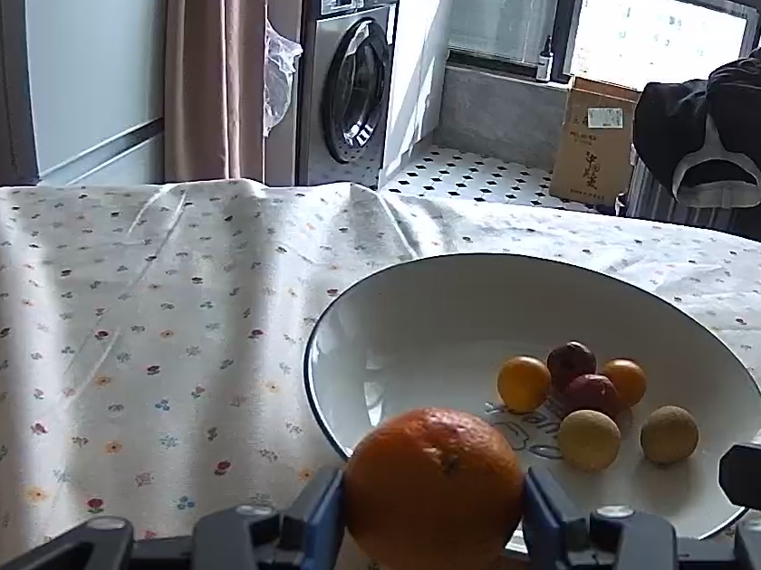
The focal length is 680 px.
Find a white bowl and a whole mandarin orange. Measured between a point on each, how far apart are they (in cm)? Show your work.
White bowl: at (427, 332), depth ≈ 33.5 cm
Whole mandarin orange: at (432, 483), depth ≈ 13.0 cm
Offset in the image plane ≈ 2.7 cm
Depth offset = 33.5 - 13.0 = 20.5 cm
Distance = √(offset in the image plane² + depth offset²) = √(2.7² + 20.5²) = 20.7 cm
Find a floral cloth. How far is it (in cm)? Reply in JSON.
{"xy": [54, 360], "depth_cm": 29.9}
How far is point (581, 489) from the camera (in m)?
0.28
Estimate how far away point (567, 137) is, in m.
2.43
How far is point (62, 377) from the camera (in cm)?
29.0
